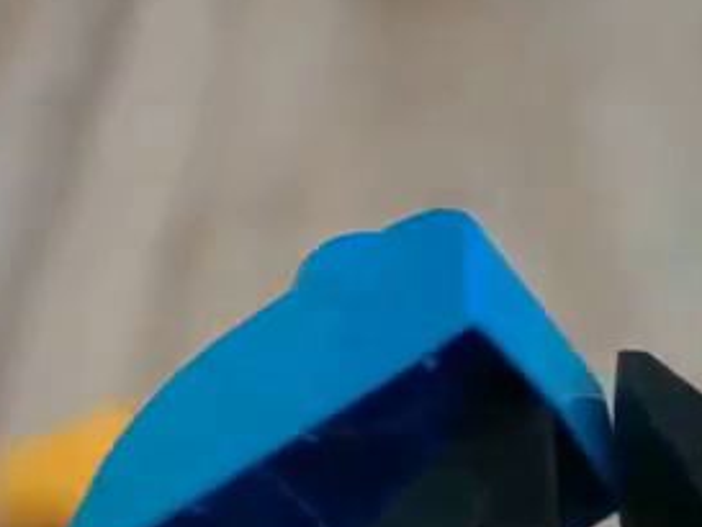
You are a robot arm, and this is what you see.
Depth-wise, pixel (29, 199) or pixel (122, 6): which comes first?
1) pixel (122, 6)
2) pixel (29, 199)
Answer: 2
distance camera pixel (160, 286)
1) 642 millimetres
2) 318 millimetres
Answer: 2
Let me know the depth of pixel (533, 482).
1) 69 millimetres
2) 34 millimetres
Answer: 1
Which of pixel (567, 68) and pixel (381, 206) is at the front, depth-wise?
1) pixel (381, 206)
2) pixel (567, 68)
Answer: 1
